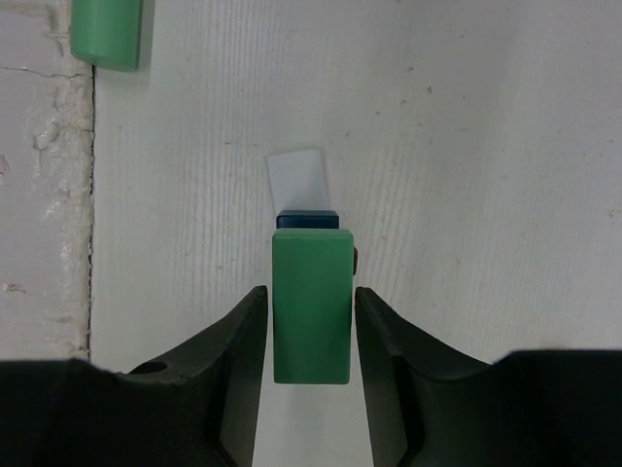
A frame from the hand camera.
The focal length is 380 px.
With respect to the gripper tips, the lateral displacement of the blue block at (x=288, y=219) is 0.5 inches left.
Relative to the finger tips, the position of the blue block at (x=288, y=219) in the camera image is higher.
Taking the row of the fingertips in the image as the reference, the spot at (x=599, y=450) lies below it.
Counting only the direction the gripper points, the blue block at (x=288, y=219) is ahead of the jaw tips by 1.7 inches.
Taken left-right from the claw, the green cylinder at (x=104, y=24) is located 4.0 inches left.
